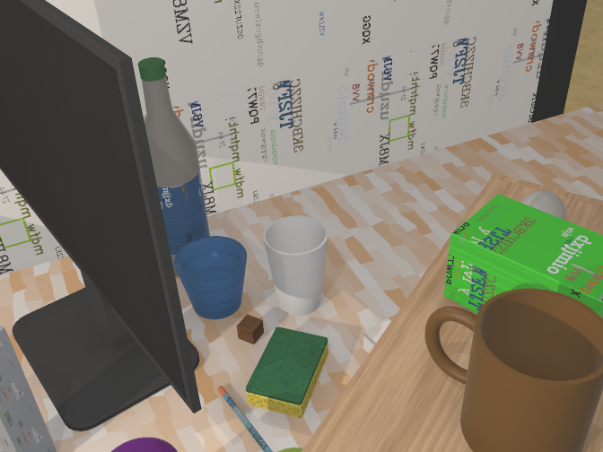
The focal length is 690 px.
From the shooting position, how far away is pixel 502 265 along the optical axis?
0.515 meters

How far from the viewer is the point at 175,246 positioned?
0.923 meters

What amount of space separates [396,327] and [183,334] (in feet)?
0.554

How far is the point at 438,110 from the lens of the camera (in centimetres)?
144.5

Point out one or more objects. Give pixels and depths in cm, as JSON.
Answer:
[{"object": "sponge", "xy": [287, 371], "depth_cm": 77.5}, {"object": "mug", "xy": [531, 349], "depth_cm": 47.4}, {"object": "monitor", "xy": [86, 200], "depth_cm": 60.5}, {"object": "cup", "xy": [213, 266], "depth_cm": 92.0}]

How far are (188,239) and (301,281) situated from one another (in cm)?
17.8

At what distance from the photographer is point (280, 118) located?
4.238 ft

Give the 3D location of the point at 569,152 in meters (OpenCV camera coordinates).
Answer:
(0.452, -0.124, 1.173)

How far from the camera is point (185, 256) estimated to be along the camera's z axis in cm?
88.9

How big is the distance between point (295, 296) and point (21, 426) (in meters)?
0.346

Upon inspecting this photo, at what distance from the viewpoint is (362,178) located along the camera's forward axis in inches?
44.70

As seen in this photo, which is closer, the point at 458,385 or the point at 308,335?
the point at 458,385

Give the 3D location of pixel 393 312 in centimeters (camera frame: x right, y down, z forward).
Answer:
(11.8, 11.1, 88.4)

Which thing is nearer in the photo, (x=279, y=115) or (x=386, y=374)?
(x=386, y=374)

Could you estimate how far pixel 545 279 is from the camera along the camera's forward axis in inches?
19.41

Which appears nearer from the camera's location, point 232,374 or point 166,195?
point 232,374

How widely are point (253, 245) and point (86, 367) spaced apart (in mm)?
301

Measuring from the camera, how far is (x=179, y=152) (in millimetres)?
848
